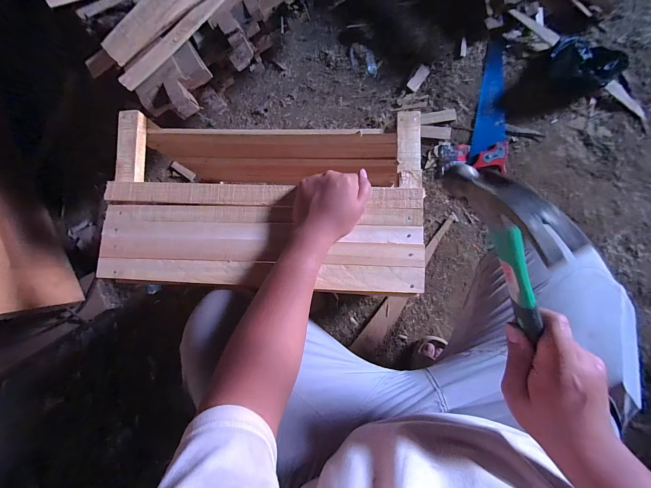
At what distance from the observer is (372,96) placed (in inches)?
31.77

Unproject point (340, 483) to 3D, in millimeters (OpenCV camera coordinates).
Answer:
(14, 227, 265)

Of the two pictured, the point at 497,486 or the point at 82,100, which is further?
the point at 82,100

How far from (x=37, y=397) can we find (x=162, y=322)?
0.401m

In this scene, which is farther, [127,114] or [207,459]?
[127,114]

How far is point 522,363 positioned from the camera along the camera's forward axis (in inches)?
10.21

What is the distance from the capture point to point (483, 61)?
78.6 centimetres

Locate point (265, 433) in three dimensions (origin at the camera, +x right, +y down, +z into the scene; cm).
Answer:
(-6.3, 20.0, 29.6)

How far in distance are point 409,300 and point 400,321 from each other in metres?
0.062

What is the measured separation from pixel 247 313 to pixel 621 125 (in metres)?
1.028

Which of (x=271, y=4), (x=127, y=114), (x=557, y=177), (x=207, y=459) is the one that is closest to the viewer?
(x=207, y=459)

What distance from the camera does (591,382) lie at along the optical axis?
0.235m

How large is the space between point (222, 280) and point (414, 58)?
0.801m

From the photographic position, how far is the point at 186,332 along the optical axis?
42.9 cm

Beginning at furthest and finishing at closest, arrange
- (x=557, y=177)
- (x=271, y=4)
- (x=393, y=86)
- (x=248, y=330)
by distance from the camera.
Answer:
1. (x=393, y=86)
2. (x=557, y=177)
3. (x=271, y=4)
4. (x=248, y=330)

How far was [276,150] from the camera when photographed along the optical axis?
66.7 centimetres

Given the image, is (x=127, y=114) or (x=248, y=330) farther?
(x=127, y=114)

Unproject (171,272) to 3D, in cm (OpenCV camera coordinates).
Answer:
(-24.2, 4.6, 44.2)

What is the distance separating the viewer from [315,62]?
82.4 centimetres

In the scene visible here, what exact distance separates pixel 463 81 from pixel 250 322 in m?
0.855

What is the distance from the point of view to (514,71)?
768 mm

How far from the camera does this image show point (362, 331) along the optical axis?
0.776 meters

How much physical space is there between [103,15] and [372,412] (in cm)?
72.8
